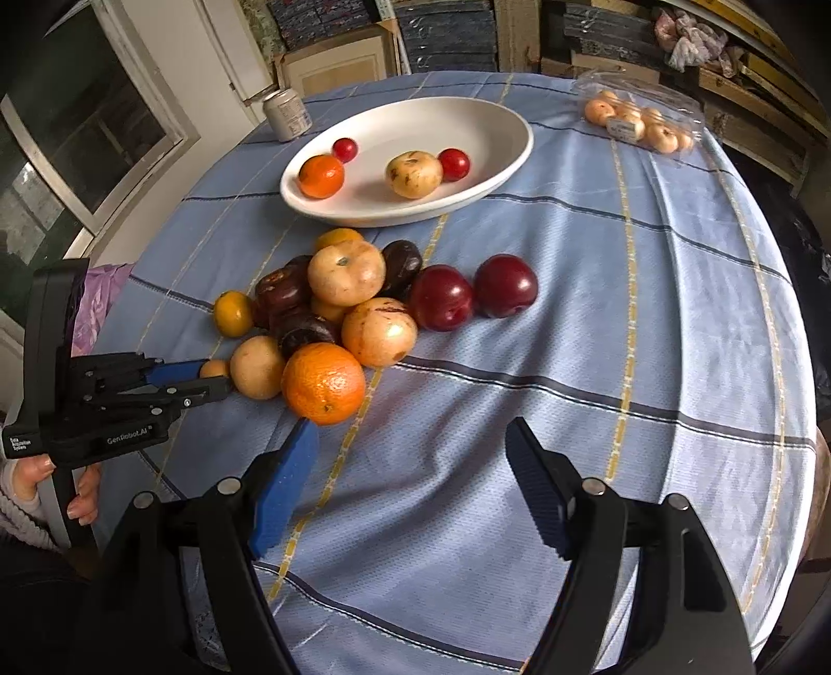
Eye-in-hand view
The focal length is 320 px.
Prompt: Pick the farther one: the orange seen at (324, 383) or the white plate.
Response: white plate

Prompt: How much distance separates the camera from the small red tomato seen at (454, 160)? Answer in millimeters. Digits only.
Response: 237

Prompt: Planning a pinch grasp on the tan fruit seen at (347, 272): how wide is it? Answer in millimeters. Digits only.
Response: 45

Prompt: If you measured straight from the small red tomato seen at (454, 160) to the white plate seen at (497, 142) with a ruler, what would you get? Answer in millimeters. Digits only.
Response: 81

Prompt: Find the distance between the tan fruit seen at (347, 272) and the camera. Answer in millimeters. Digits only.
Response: 172

